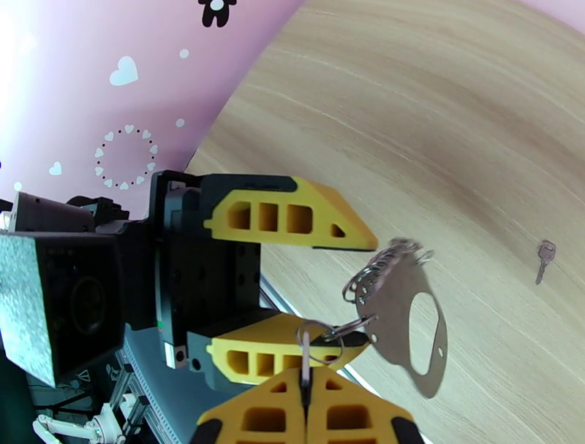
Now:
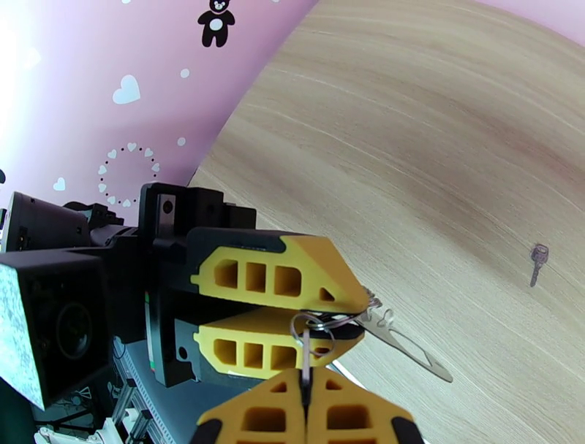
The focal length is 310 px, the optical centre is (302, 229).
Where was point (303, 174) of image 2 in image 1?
[305, 158]
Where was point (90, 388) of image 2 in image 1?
[89, 371]
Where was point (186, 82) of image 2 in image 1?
[185, 63]
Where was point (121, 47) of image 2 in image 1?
[118, 29]
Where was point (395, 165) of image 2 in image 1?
[401, 151]
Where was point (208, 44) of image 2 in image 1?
[208, 25]
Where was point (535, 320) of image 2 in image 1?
[539, 319]
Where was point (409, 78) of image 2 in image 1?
[416, 62]
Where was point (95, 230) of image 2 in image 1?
moved
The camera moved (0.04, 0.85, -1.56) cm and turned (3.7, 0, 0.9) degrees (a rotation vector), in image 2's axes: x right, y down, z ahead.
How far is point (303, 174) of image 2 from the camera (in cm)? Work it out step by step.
In image 1: (305, 158)
Lens distortion: small
Without the rotation = (305, 158) rotated by (-3.7, 0, -0.9) degrees = (304, 179)
Shift in y = 179 - 174 = 5 px, too small to triangulate
Depth ≈ 52.2 cm
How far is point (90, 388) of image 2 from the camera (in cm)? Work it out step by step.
In image 1: (89, 371)
Lens distortion: too large to triangulate
Depth ≈ 182.0 cm
